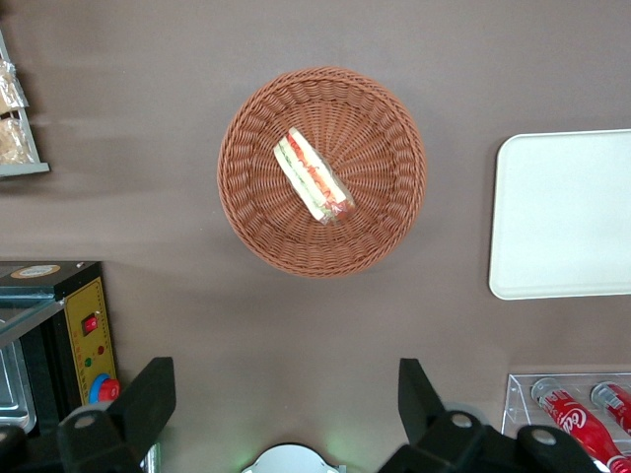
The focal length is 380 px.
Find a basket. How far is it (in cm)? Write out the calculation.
Location: (385, 118)
Edges: (321, 67), (321, 277)
Size in the image = 277 − 67 = 210 px
True size ≈ 29.1 cm
Depth = focal length × true size ÷ size in the image = 380 × 29.1 ÷ 210 = 52.7 cm
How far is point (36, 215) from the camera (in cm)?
60.7
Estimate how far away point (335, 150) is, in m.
0.56
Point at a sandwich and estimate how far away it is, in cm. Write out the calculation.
Location: (313, 174)
Edges: (294, 189), (328, 165)
Size in the image = √((328 − 294)² + (189 − 165)²) = 42 px
True size ≈ 5.3 cm
Depth = focal length × true size ÷ size in the image = 380 × 5.3 ÷ 42 = 48.0 cm
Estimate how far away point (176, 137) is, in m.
0.58
